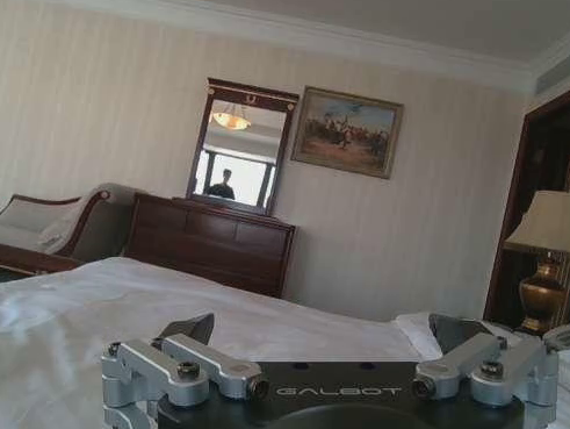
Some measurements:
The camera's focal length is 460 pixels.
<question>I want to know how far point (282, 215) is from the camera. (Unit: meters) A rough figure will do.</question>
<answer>3.64</answer>
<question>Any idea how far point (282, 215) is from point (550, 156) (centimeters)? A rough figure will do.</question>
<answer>206</answer>
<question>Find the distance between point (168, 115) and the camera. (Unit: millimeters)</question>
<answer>3744</answer>
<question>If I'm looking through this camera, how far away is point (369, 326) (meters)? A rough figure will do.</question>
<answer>1.51</answer>
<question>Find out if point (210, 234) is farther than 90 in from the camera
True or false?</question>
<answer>True</answer>
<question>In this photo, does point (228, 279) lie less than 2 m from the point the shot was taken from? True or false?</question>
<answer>False</answer>
